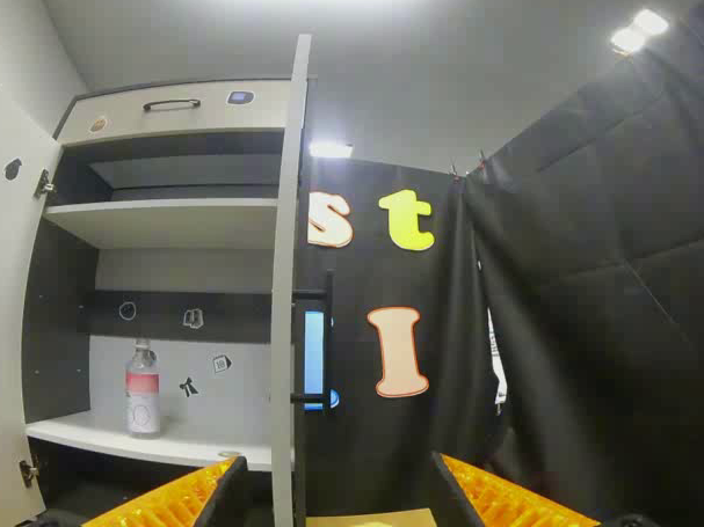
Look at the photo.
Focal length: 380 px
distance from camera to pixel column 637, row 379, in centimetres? approximately 55.5 centimetres
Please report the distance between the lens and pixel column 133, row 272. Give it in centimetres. approximately 72.5 centimetres
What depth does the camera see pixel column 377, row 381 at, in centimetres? approximately 96.7 centimetres
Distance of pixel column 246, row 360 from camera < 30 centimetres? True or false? false
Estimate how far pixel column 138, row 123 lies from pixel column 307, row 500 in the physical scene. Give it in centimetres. approximately 109.9 centimetres
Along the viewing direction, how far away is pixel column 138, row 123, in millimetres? approximately 594 millimetres
